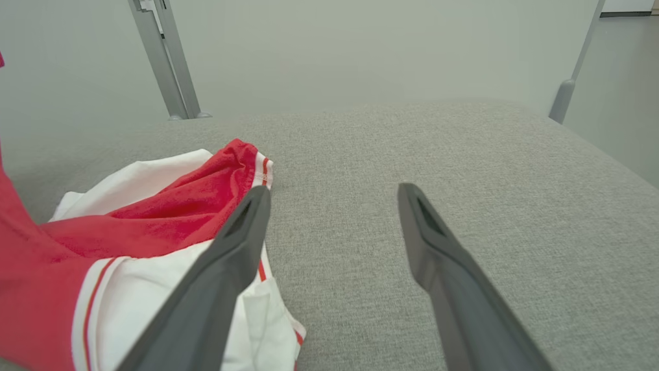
Q1. What's the depth of the garment at (121, 242) in this frame, in inches?
A1. 8.1

Q2. Depth to the point at (606, 185), please. In inches, please.
A2. 10.9

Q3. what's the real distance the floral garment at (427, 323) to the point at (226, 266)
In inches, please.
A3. Not in frame.

